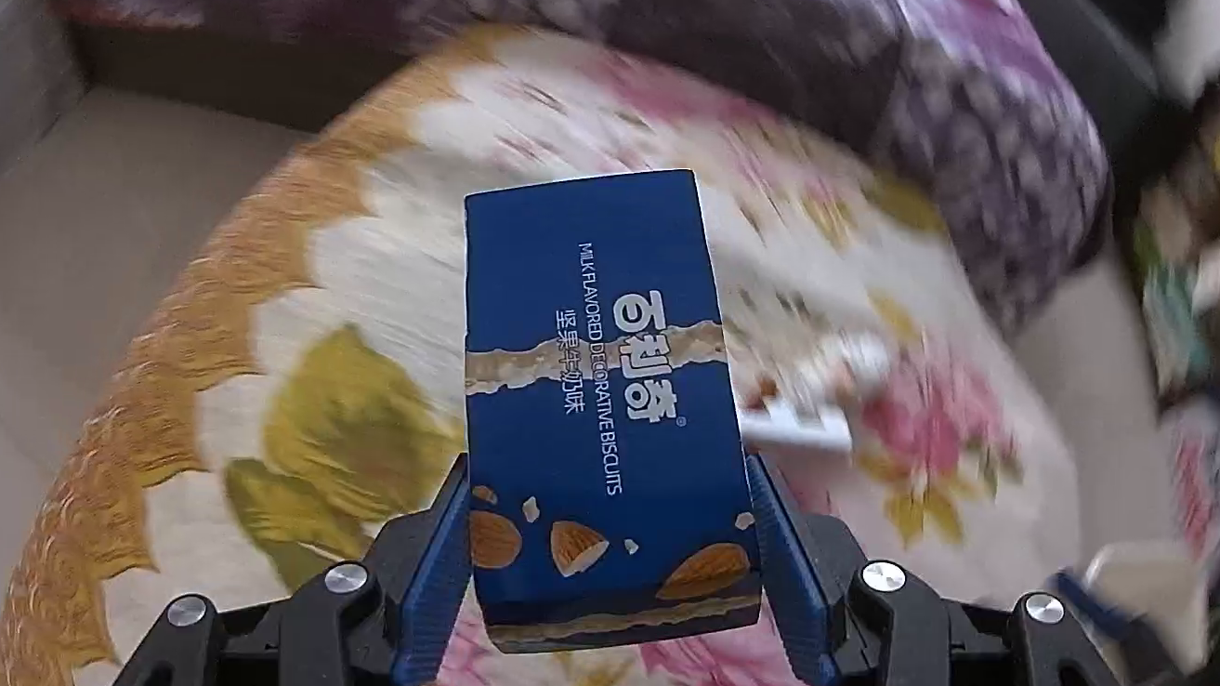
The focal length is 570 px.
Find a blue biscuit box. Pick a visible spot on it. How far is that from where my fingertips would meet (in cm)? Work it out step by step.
Where the fingertips would meet: at (615, 476), depth ≈ 13.1 cm
Blue biscuit box: at (609, 526), depth ≈ 10.1 cm
Ahead = object depth - fingertip depth = 10.1 - 13.1 = -3.0 cm
Right of the fingertips ≈ -0.1 cm
Down from the fingertips ≈ 0.2 cm
Total distance = √(ahead² + right² + down²) = √((-3.0)² + (-0.1)² + 0.2²) = 3.0 cm
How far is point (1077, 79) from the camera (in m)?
0.976
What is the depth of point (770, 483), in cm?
10.4
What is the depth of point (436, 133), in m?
0.368
